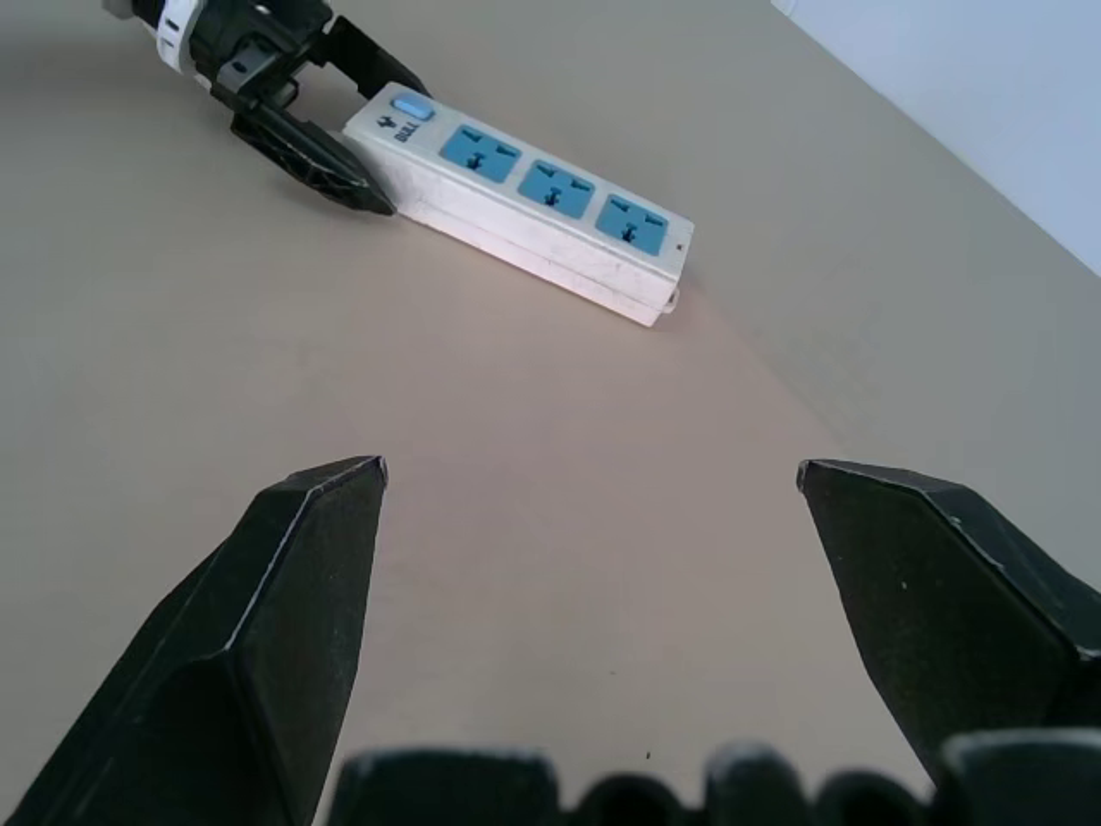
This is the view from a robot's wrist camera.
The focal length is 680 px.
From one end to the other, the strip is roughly 6.8 inches.
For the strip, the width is 2.4 inches.
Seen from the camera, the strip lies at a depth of 13.4 inches.
